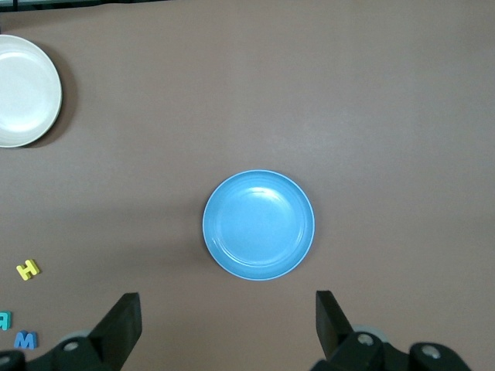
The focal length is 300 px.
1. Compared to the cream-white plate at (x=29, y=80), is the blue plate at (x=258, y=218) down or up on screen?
down
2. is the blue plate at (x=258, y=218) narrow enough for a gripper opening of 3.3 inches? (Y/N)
N
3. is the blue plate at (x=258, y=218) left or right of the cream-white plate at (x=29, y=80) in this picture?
right
